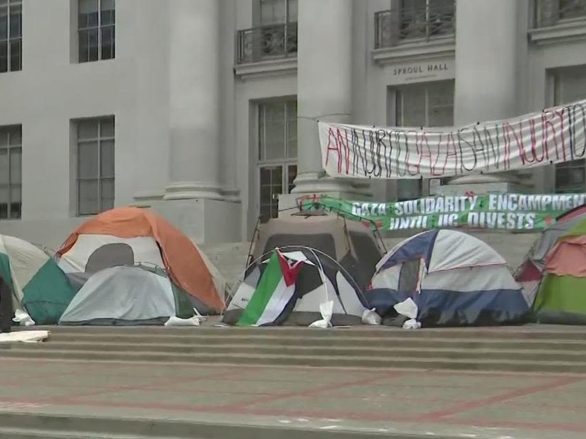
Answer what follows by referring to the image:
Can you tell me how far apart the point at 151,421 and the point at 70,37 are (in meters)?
21.7

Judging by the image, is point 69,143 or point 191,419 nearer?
point 191,419

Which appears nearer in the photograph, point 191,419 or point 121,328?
point 191,419

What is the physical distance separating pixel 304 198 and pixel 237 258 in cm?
208

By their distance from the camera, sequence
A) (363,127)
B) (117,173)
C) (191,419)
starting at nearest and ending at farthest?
(191,419)
(363,127)
(117,173)

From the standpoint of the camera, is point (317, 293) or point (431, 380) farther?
point (317, 293)

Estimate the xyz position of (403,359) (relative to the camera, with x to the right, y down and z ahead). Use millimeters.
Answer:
(1546, 1967, 14763)

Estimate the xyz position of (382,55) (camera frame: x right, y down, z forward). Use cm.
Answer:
(214, -393, 2524)

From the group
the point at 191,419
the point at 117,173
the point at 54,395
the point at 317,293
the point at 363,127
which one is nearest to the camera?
the point at 191,419

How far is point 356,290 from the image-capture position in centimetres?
1804

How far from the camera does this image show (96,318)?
63.2ft

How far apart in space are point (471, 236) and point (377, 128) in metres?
6.01

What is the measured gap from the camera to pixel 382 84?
25.5m

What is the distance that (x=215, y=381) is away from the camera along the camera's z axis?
1357 cm

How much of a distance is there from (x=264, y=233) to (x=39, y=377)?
6.64 metres

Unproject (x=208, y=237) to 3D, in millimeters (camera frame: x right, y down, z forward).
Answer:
(-2117, 462, 26174)

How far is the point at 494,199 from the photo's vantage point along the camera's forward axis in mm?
21133

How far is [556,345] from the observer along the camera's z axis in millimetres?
14227

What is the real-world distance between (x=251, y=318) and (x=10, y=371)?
13.7 ft

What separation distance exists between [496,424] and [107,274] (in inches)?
449

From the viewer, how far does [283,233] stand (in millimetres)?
19538

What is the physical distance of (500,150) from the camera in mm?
21972

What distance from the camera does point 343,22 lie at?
24921mm
